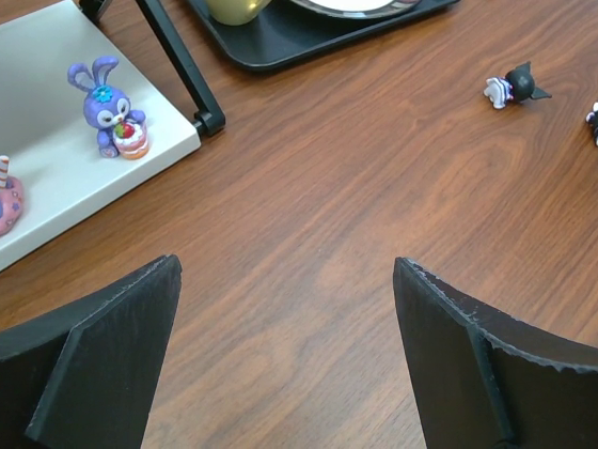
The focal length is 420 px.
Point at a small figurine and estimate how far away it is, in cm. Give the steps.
Pixel: (108, 112)
Endpoints: (92, 65), (133, 158)
Apparent size = √((133 - 92)² + (158 - 65)²) = 102 px
True size ≈ 8.0 cm
Distance from the camera = focal length · true size / apparent size = 420 · 8.0 / 102 = 32.9 cm
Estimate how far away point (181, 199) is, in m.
0.373
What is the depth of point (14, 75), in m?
0.394
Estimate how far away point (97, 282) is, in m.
0.329
